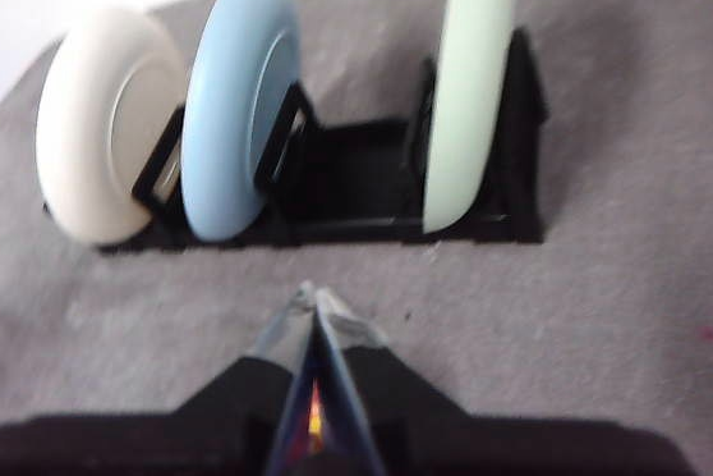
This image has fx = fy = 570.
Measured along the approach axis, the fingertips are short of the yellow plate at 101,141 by 29.1 centimetres.
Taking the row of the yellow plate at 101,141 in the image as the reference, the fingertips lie below it.
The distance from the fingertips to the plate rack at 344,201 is 32.2 centimetres.
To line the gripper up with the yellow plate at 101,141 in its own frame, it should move 15.6 centimetres to the left and 4.6 centimetres down.
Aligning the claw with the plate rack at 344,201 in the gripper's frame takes 2.3 centimetres to the right and 9.9 centimetres down.
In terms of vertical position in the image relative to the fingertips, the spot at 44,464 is further down.
